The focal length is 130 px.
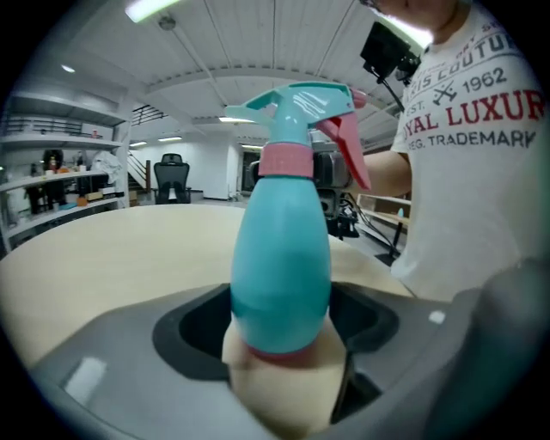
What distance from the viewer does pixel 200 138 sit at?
4.32 metres

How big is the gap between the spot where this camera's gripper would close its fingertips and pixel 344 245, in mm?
271

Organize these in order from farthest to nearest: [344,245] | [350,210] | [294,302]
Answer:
[350,210] → [344,245] → [294,302]

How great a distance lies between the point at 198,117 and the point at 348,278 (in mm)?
5124

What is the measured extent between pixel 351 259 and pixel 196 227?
420 millimetres

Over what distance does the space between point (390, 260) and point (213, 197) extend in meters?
6.08

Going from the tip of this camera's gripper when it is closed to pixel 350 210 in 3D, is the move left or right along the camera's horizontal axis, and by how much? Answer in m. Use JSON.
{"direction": "right", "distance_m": 0.933}

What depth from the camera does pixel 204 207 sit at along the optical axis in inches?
22.28

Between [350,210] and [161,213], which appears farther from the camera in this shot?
[350,210]

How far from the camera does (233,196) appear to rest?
572.2 centimetres

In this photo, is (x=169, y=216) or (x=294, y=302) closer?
(x=294, y=302)

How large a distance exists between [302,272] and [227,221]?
0.40 m

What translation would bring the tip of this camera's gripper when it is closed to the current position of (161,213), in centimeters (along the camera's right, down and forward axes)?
(-46.6, -8.0, 29.7)

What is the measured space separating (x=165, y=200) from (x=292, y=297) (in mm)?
2260

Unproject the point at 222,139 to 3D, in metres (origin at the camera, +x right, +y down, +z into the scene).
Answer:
(-2.241, -3.241, 4.470)

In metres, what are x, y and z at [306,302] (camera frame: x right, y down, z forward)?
(0.022, 0.065, 0.091)

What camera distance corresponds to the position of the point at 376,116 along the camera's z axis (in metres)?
2.08

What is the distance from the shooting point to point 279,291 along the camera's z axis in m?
0.09

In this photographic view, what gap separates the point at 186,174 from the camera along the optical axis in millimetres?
1643

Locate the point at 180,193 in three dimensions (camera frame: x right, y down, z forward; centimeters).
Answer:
(-149.6, -40.6, 168.5)

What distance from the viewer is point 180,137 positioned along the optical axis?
4036mm

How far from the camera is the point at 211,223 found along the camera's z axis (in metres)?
0.40

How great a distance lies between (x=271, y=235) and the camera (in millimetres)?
92

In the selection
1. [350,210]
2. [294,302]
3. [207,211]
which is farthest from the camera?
[350,210]

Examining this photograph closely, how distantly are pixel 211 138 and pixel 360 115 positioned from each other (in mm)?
5154
